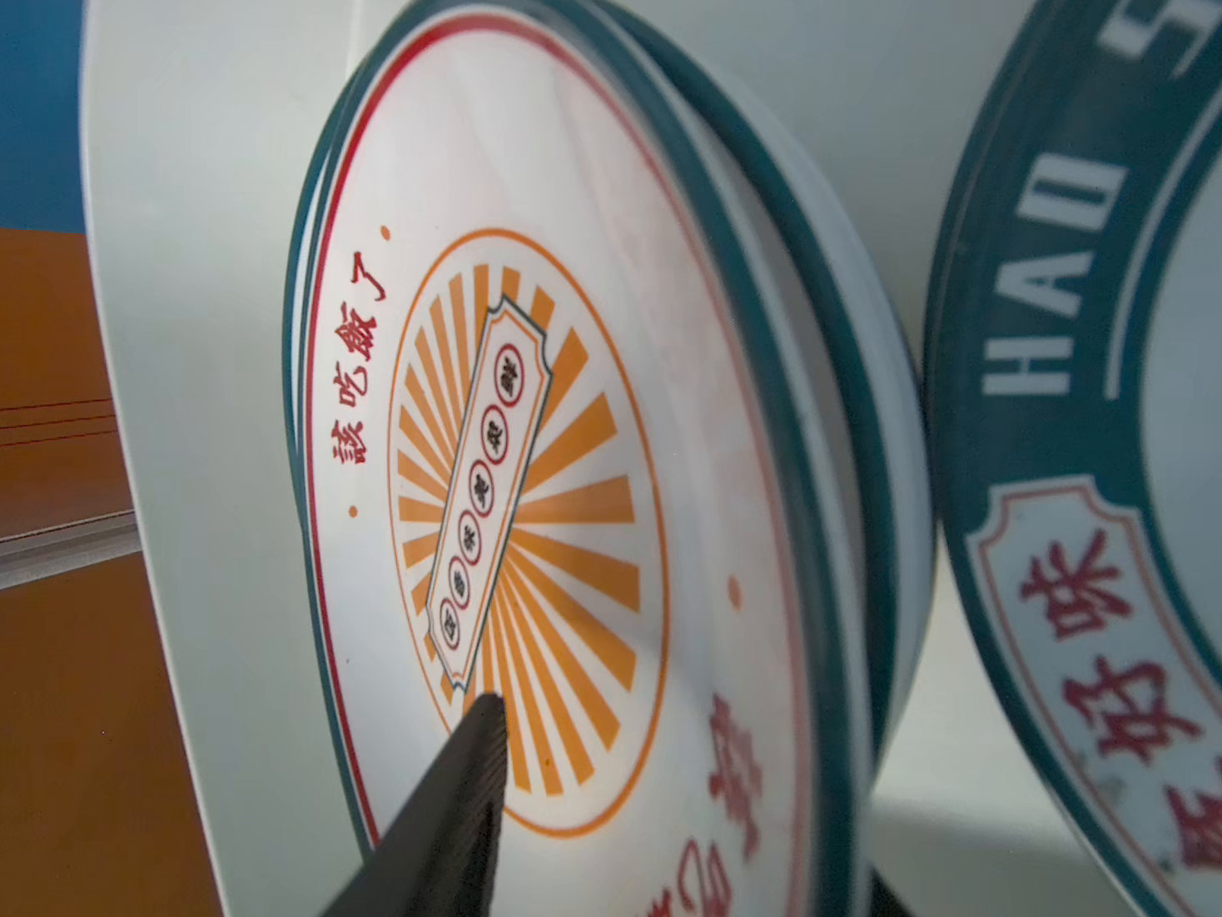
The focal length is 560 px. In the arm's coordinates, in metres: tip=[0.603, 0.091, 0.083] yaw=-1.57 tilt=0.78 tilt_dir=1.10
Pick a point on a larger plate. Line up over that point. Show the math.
Larger plate: at (1179, 322)
Going straight down, the gripper lands at: (659, 681)
Offset right in the image ≈ 0.065 m
Offset up in the image ≈ 0.062 m
Image right, in the arm's axes = (cos(yaw), sin(yaw)) = (cos(-1.57), sin(-1.57)) = (0.001, -1.000)
Image up, in the arm's axes = (-sin(yaw), cos(yaw)) = (1.000, 0.001)
Move = offset right × image right + offset up × image up = 0.065 × (0.001, -1.000) + 0.062 × (1.000, 0.001) = (0.062, -0.065) m
Target = tip + move = (0.603, 0.091) + (0.062, -0.065) = (0.665, 0.026) m
Length of the move = √(0.062² + (-0.065)²) = 0.090 m
Lined up before the move (within 0.02 m)? 0.090 ≥ 0.02, so no
